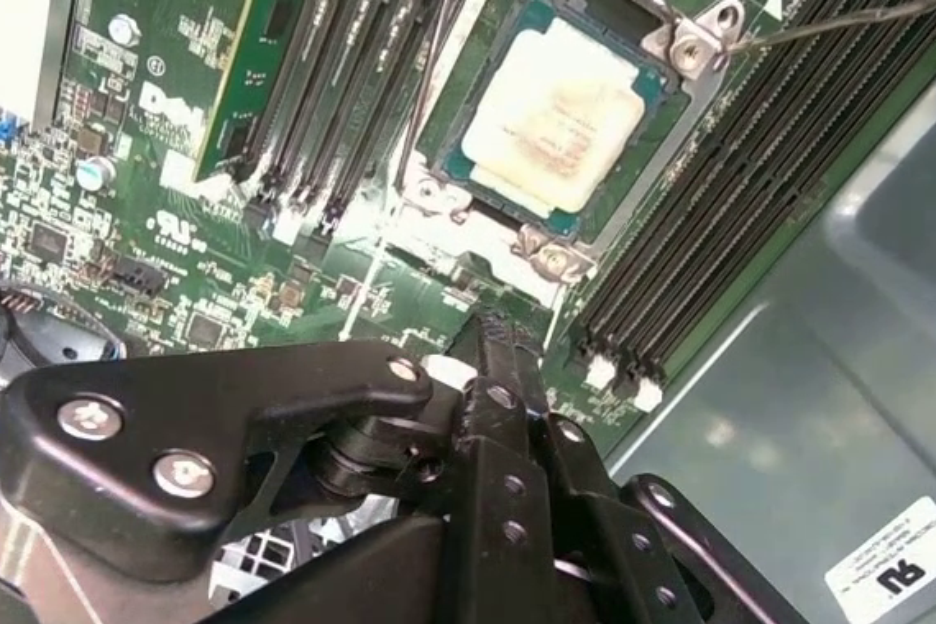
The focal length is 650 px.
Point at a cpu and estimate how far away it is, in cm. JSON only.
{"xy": [559, 117], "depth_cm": 18.6}
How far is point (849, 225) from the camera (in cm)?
19.9
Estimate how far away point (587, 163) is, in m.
0.193
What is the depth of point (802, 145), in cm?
19.4
